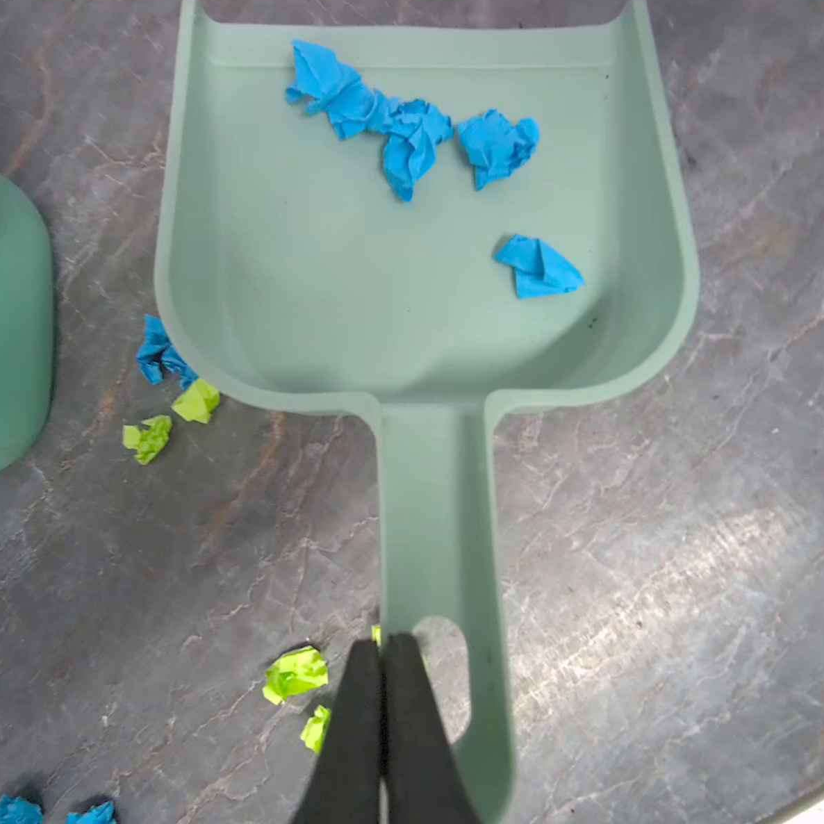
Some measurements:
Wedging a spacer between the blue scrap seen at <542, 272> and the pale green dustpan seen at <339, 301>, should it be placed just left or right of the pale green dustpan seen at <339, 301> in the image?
right
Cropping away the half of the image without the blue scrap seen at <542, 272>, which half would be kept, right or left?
right
